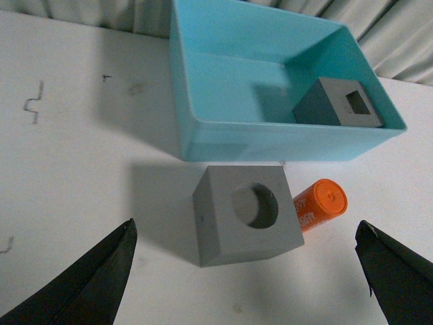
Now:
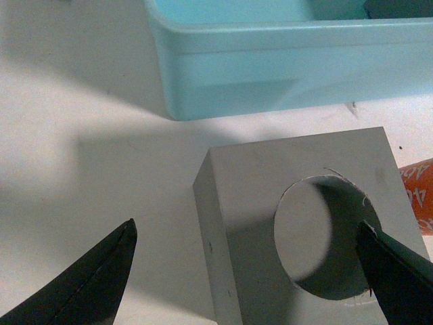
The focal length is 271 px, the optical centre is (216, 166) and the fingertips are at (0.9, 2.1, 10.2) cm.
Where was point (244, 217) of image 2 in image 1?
[221, 193]
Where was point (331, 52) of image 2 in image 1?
[266, 134]
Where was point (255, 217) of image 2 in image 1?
[226, 194]
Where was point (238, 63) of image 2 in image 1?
[222, 135]
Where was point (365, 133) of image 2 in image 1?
[274, 168]
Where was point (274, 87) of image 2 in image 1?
[238, 147]
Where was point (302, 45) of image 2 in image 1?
[253, 130]
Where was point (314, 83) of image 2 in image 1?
[257, 147]
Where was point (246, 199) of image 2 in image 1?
[222, 187]
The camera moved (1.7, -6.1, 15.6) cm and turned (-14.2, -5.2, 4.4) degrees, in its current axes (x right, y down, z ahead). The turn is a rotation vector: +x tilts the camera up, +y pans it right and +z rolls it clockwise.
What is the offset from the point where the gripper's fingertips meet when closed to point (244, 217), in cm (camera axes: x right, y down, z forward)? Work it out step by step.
Match in image 1: (221, 193)
Lens distortion: small
Without the rotation = (221, 193) rotated by (14.2, 5.2, -4.4) degrees = (245, 124)
Parallax in y = 124 - 217 = -93 px
Pixels from centre = 124 - 166 = -42 px
Depth = (focal length * move down - pixels from centre * move ahead) / parallax = (271 * (-6.1) - (-42) * 15.6) / (-93) = (-1653.1 - (-655.2)) / (-93) = -997.9 / (-93) = 10.7 cm
Right of the camera = (x - centre x) * depth / focal length = (244 - 216) * 10.7 / 271 = 1.1 cm
Down from the camera = (y - centre y) * depth / focal length = (217 - 166) * 10.7 / 271 = 2.0 cm
From the fingertips = (right, down, depth) - fingertips = (1.1, 2.0, 10.7) - (0.9, 2.1, 10.2) = (0.2, -0.1, 0.5) cm
Between the fingers? maybe
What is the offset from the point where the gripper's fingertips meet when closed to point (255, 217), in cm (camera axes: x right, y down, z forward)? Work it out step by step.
Match in image 1: (226, 194)
Lens distortion: small
Without the rotation = (226, 194) rotated by (14.2, 5.2, -4.4) degrees = (251, 125)
Parallax in y = 125 - 217 = -92 px
Pixels from centre = 125 - 166 = -41 px
Depth = (focal length * move down - pixels from centre * move ahead) / parallax = (271 * (-6.1) - (-41) * 15.6) / (-92) = (-1653.1 - (-639.6)) / (-92) = -1013.5 / (-92) = 11.0 cm
Right of the camera = (x - centre x) * depth / focal length = (255 - 216) * 11.0 / 271 = 1.6 cm
Down from the camera = (y - centre y) * depth / focal length = (217 - 166) * 11.0 / 271 = 2.1 cm
From the fingertips = (right, down, depth) - fingertips = (1.6, 2.1, 11.0) - (0.9, 2.1, 10.2) = (0.7, 0.0, 0.8) cm
Between the fingers? maybe
